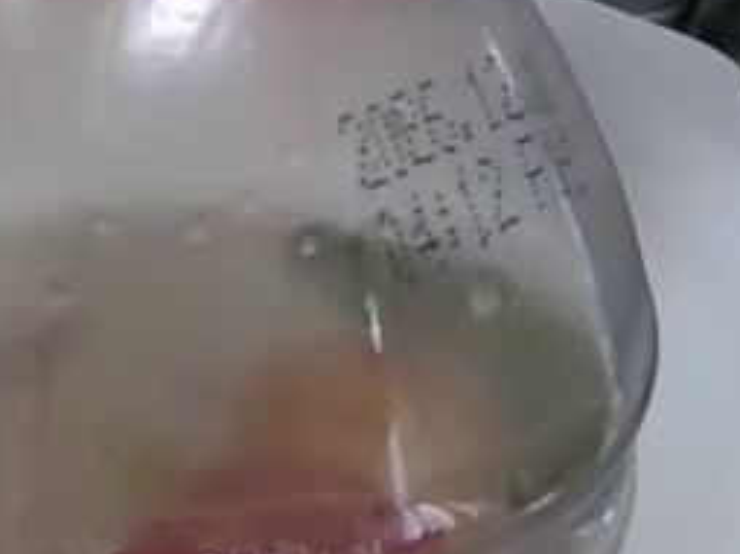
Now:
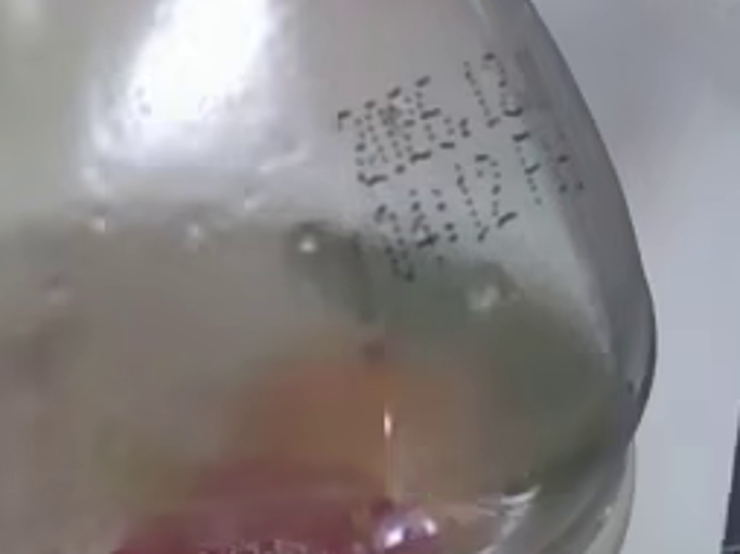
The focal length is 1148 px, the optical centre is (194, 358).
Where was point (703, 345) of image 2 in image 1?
out of view
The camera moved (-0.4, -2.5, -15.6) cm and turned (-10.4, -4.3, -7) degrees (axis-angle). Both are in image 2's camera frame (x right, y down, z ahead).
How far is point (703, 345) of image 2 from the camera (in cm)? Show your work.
Match in image 1: out of view, so can't triangulate
Depth ≈ 54.2 cm
